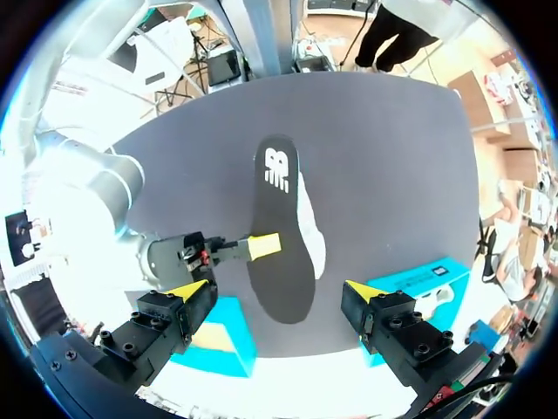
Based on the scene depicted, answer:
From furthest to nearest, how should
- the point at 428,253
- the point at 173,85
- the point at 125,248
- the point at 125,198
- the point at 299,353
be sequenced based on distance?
1. the point at 173,85
2. the point at 299,353
3. the point at 428,253
4. the point at 125,198
5. the point at 125,248

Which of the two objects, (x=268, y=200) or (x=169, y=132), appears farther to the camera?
(x=169, y=132)

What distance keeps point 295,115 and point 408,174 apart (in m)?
0.369

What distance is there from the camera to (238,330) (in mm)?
486

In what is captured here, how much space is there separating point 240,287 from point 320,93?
2.042 feet

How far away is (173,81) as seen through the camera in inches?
32.09

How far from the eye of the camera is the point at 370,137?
0.433 metres

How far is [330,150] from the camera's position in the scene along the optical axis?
0.451m

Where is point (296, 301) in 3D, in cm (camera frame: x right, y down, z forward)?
(2.7, 12.0, 23.3)

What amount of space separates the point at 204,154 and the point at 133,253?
362 mm

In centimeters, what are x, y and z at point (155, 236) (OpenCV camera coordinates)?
(-19.8, 3.6, 25.2)

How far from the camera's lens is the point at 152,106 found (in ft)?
4.003

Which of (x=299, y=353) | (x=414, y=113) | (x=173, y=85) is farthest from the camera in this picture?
(x=173, y=85)

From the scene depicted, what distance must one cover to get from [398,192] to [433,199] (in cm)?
15.7

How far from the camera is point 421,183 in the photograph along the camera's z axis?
1.418ft

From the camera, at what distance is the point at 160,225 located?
0.535 m

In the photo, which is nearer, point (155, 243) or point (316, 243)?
point (155, 243)

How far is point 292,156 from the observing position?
23.2 cm

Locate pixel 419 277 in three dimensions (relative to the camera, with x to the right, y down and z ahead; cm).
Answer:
(43.3, 19.2, 41.2)

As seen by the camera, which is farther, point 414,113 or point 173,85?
point 173,85

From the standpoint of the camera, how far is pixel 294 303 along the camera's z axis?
0.234 m

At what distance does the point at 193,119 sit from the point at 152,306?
564 mm

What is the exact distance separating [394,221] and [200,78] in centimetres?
158.9
